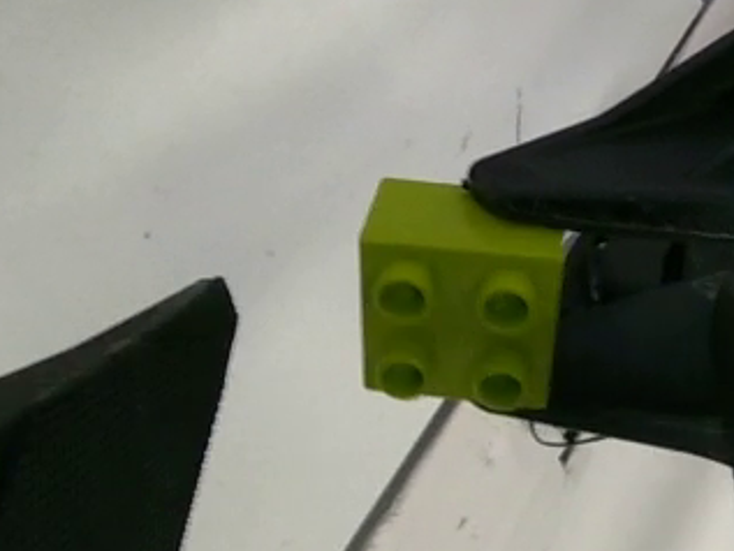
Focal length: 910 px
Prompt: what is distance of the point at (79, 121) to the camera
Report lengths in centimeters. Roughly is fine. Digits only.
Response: 37

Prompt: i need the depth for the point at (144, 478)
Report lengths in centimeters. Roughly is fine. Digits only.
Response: 12

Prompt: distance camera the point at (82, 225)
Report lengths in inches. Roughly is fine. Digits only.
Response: 15

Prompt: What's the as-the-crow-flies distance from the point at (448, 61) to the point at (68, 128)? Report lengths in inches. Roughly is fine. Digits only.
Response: 8

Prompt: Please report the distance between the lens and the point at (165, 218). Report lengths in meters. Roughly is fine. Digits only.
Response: 0.40

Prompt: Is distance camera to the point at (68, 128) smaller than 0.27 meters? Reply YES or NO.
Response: NO.

